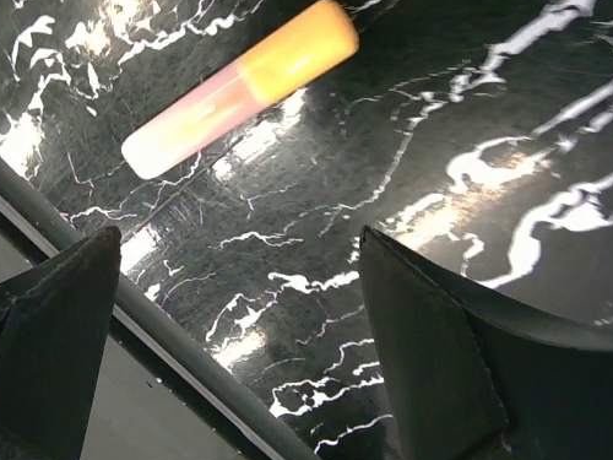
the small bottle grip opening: 0.023 metres
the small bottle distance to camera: 0.180 metres
